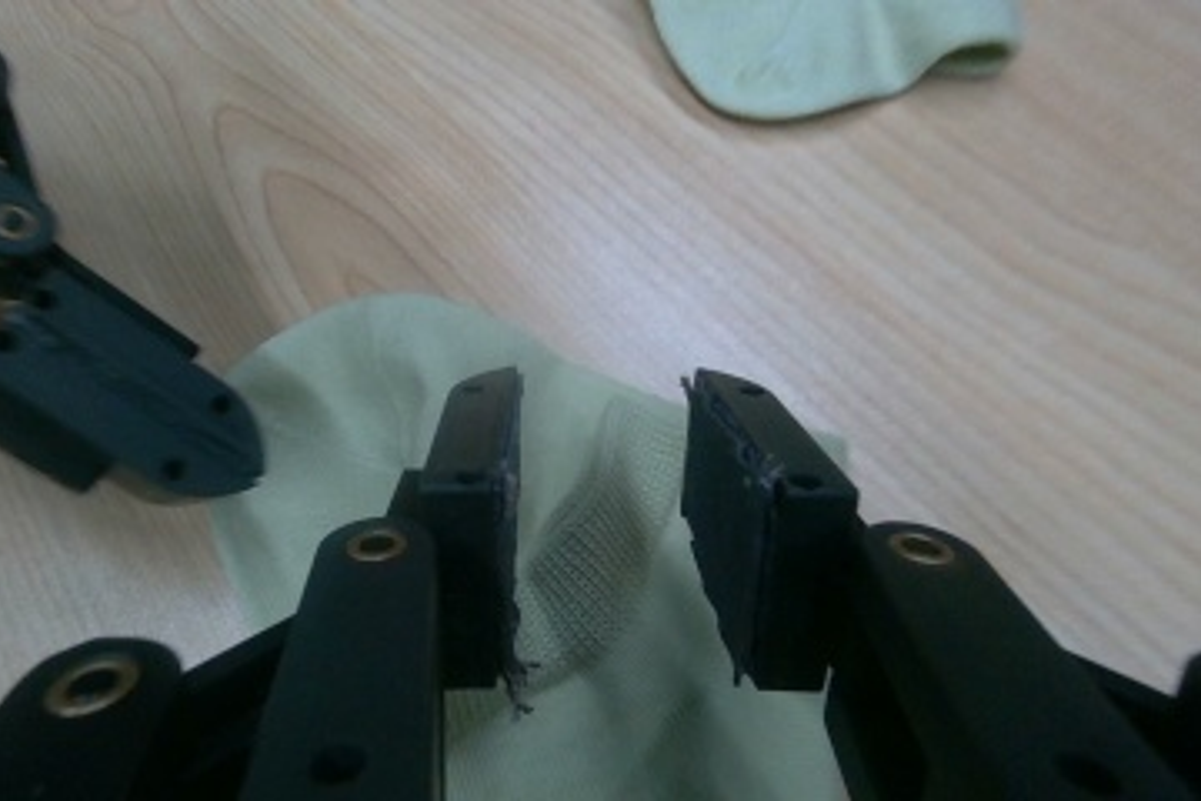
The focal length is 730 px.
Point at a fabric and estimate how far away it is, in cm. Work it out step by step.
Location: (782, 58)
Edge pixels: (675, 60), (1005, 60)
Apparent size = 1005 - 675 = 330 px
Real size: about 7.8 cm
Distance from the camera = focal length * real size / apparent size = 730 * 7.8 / 330 = 17.3 cm
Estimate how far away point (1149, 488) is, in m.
0.129
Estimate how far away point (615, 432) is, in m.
0.123
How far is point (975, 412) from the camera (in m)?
0.137
